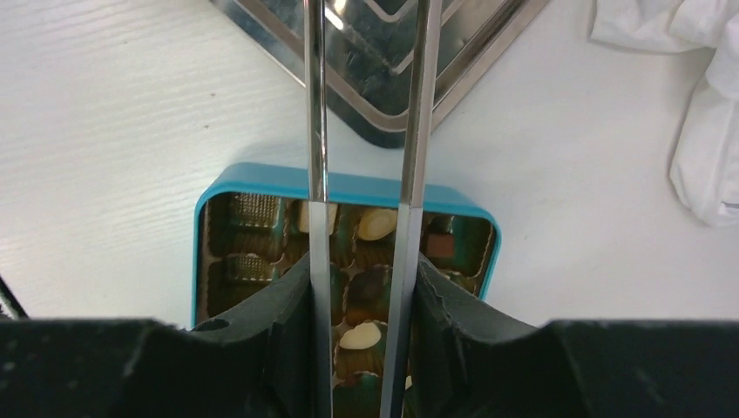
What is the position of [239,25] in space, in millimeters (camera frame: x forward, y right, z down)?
(220, -75, -108)

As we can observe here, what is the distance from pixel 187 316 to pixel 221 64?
0.18 meters

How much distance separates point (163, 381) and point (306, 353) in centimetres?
6.0

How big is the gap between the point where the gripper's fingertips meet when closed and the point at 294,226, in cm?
11.3

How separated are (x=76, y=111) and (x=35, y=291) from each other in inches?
5.08

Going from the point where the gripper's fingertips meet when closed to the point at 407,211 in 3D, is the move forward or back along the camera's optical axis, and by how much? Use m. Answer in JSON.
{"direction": "back", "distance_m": 0.048}

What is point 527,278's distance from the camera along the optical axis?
0.32 metres

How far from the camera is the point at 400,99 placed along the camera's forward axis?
0.835 feet

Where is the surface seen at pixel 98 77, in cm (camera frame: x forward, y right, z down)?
(22.2, -16.0, -7.9)

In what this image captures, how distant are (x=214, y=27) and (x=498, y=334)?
23.5 centimetres

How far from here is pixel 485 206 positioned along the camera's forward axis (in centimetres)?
29.2

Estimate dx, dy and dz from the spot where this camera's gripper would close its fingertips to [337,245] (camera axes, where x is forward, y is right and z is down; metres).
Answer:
(0.105, -0.019, 0.007)

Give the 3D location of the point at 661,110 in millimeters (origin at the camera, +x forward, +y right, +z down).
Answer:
(291, 229, -78)

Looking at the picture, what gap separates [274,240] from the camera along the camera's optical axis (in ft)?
0.81

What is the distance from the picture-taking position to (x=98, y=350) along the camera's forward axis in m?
0.03

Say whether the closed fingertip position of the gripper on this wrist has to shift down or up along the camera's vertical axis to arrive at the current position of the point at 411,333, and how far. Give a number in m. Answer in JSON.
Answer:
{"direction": "down", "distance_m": 0.020}

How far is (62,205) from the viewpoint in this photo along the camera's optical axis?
0.790ft

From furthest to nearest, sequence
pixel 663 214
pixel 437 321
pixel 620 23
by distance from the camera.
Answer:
pixel 663 214 > pixel 620 23 > pixel 437 321

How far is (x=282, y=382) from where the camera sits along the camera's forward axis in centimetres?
6.9

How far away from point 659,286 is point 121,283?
453mm

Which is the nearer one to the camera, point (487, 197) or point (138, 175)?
point (138, 175)

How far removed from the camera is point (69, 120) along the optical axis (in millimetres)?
227

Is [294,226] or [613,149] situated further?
[613,149]

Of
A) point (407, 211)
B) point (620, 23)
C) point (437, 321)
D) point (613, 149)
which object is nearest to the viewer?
point (437, 321)

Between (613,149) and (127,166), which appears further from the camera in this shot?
(613,149)

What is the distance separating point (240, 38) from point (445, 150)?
0.503 ft

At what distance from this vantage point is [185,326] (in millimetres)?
281
